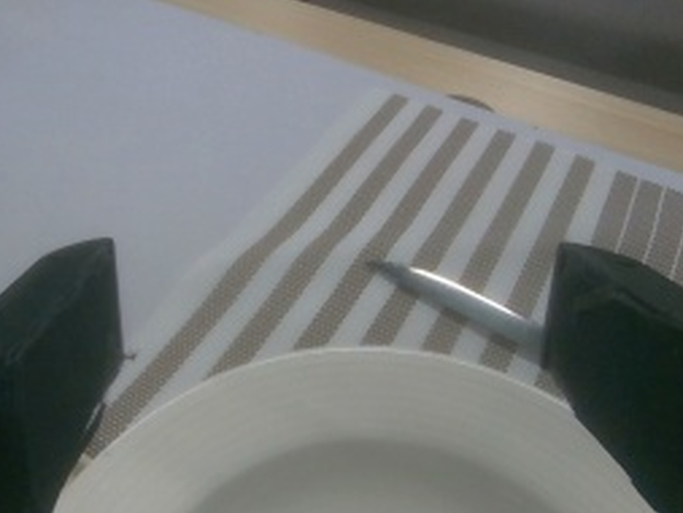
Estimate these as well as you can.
Operator: What's the spatial distance between the surface at column 82, row 260 and the surface at column 622, row 47? Measure in inches.
Robot: 84.3 inches
Operator: Say the depth of the surface at column 622, row 47. Measure in inches.
Robot: 75.1 inches
Operator: Depth estimate for the surface at column 82, row 260, please. Measure in inches.
Robot: 3.3 inches
Operator: Between the surface at column 314, row 328 and the surface at column 39, row 87, which is at greater depth?
Robot: the surface at column 39, row 87
Operator: depth of the surface at column 481, row 66
Measure in inches.
Robot: 17.4 inches
Operator: The surface at column 560, row 144 is how far from the surface at column 481, row 66? Measure in inches.
Robot: 4.6 inches
Operator: The surface at column 592, row 179 from the surface at column 39, row 87, distance? Measure in inches.
Robot: 13.3 inches
